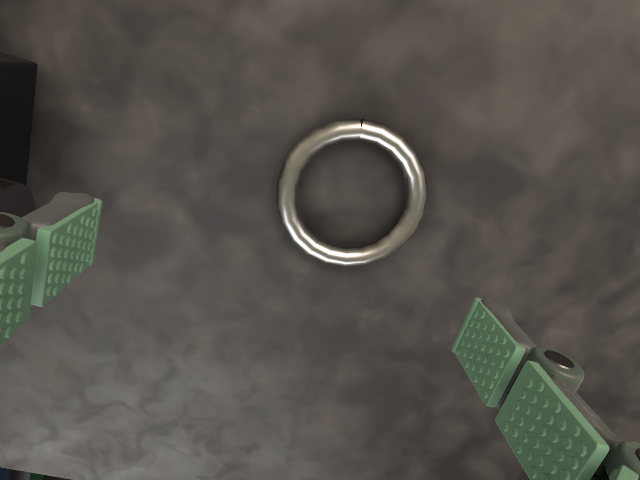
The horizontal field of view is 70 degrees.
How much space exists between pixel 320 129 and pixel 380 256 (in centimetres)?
10.8

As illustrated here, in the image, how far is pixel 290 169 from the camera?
0.33 meters

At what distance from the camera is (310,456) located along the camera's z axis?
44.5 centimetres

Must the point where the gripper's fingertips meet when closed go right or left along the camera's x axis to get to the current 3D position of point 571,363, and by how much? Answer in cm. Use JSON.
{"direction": "right", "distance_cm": 8.8}

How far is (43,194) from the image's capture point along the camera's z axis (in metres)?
0.34

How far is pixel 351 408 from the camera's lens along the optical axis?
1.401 ft

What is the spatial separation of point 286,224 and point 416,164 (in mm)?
105

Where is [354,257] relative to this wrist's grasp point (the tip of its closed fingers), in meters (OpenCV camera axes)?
(0.037, -0.001, 0.188)

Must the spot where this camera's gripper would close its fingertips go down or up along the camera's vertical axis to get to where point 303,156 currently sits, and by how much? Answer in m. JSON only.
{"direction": "up", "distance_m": 0.074}

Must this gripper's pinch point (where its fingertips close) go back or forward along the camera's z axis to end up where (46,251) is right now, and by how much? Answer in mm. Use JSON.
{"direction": "back", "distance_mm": 44}

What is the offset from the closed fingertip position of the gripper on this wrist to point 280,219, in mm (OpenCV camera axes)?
(-19, -30, 178)

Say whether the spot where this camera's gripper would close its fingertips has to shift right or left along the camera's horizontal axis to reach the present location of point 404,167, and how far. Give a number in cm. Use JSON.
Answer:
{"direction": "right", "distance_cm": 7.3}

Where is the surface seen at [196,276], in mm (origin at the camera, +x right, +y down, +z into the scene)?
(-100, 30, 372)

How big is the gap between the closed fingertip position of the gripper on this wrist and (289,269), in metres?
0.21

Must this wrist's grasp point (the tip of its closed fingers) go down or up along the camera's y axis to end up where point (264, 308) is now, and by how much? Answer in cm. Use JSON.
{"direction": "down", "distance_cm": 4.3}

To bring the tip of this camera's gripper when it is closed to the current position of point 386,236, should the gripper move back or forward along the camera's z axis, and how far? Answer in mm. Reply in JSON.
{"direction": "forward", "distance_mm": 188}

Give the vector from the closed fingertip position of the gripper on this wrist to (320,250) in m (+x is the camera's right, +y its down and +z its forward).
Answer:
(0.011, -0.007, 0.184)

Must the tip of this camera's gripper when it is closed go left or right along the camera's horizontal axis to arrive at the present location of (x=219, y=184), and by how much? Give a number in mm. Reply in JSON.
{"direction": "left", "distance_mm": 65}

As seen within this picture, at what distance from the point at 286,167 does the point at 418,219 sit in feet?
0.35

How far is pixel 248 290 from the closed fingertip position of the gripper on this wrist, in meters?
0.22
